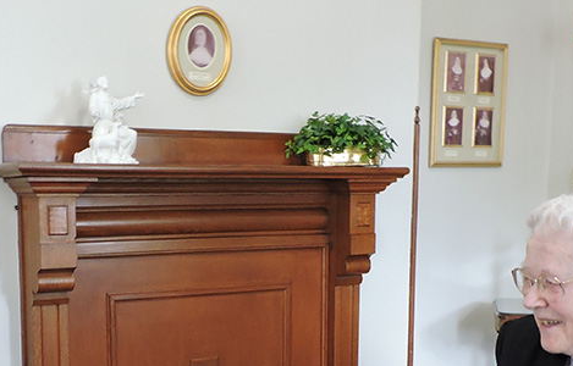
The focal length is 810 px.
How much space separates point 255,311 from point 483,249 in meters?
1.58

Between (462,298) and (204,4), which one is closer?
(204,4)

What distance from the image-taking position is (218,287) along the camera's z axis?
9.48 ft

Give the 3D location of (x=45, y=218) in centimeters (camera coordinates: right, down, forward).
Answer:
(-73, 11, 242)

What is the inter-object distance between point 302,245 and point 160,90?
79cm

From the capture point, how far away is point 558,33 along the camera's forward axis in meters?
4.25

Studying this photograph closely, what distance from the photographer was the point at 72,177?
95.1 inches

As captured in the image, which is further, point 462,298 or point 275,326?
point 462,298

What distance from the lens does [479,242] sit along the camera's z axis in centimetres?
410

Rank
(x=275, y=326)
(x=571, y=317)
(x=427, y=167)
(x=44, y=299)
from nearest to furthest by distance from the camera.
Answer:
(x=571, y=317), (x=44, y=299), (x=275, y=326), (x=427, y=167)

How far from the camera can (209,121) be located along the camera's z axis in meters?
2.91

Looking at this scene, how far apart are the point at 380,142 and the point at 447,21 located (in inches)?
45.9

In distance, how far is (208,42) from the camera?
9.50 ft

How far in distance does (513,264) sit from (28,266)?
261cm

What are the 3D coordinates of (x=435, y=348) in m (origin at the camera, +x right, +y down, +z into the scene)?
(0.72, 0.81, 3.98)

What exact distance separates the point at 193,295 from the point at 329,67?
3.35 feet

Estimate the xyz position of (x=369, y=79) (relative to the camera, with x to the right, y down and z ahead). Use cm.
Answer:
(32, -40, 327)

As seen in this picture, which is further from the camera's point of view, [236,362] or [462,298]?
[462,298]

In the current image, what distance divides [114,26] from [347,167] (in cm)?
95

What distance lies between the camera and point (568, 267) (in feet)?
4.99

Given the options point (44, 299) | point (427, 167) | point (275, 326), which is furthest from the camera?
point (427, 167)

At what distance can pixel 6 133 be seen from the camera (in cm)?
253

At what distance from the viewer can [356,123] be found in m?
3.04
